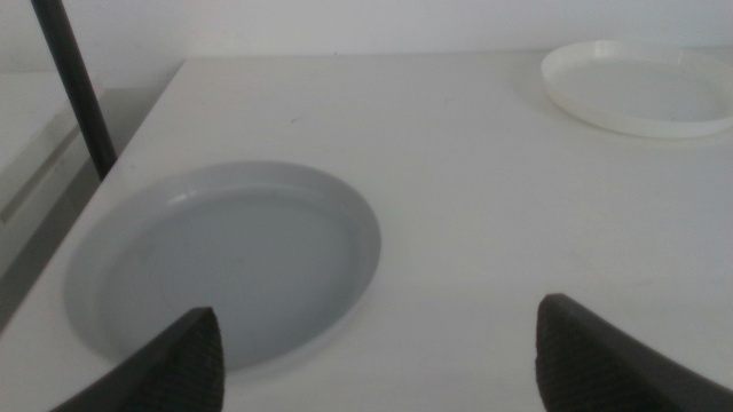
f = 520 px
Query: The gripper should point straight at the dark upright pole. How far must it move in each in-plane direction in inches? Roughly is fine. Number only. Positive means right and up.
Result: -9, 0
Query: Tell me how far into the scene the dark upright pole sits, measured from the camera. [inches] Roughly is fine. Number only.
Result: 15
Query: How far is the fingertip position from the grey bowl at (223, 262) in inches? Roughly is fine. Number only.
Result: 9
